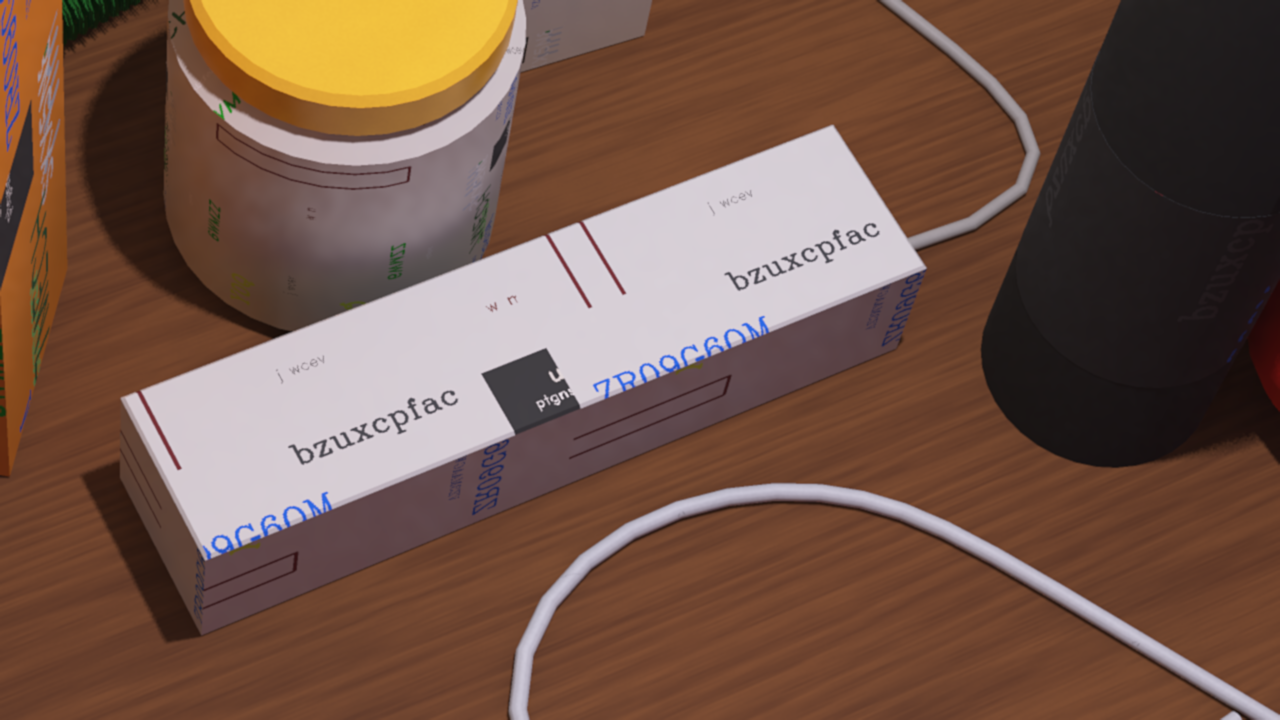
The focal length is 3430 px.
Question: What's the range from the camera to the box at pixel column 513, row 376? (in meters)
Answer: 0.800

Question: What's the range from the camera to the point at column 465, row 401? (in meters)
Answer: 0.795

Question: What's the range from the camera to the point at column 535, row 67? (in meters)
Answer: 0.894

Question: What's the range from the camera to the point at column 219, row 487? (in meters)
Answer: 0.775

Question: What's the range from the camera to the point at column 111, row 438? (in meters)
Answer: 0.823

